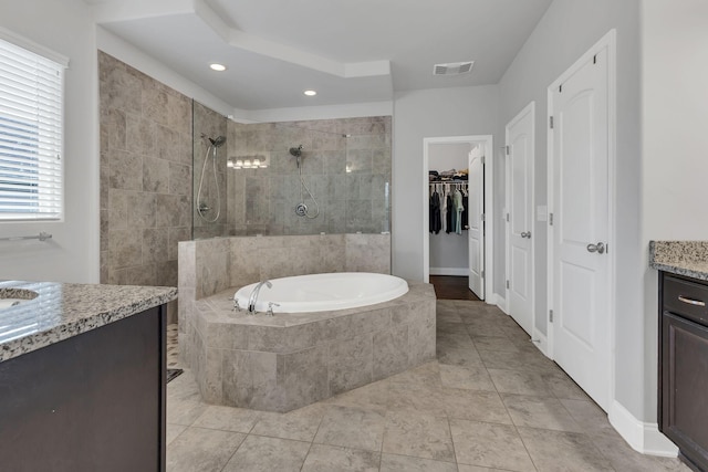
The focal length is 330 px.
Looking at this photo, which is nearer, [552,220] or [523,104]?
[552,220]

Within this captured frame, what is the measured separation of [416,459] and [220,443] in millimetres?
923

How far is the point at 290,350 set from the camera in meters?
1.86

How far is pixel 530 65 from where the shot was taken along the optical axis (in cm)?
287

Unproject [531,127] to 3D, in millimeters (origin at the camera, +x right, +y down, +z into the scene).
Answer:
(1516, -926, 2812)

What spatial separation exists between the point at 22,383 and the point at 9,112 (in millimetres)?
2230

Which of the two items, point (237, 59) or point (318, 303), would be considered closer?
point (318, 303)

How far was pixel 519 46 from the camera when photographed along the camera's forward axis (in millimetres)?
3053

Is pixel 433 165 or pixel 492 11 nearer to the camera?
pixel 492 11

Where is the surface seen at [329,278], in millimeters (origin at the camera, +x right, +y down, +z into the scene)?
(-235, 397, 3109)

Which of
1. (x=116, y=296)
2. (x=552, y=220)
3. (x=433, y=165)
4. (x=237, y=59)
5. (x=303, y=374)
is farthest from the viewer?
(x=433, y=165)

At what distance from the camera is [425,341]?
245 cm

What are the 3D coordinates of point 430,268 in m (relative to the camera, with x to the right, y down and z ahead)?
(1.50, 0.63, 6.42)

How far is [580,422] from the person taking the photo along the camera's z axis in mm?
1724

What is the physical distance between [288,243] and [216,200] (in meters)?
0.76

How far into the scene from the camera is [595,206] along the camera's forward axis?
6.19 feet

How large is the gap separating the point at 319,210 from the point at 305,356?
5.92 ft

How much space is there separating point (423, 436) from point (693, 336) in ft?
3.90

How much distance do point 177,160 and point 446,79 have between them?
9.90 feet

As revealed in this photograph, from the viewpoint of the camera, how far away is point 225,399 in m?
1.90

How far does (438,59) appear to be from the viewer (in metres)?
3.27

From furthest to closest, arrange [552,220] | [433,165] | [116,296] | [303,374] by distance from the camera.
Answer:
1. [433,165]
2. [552,220]
3. [303,374]
4. [116,296]

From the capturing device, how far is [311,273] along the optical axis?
3322 mm
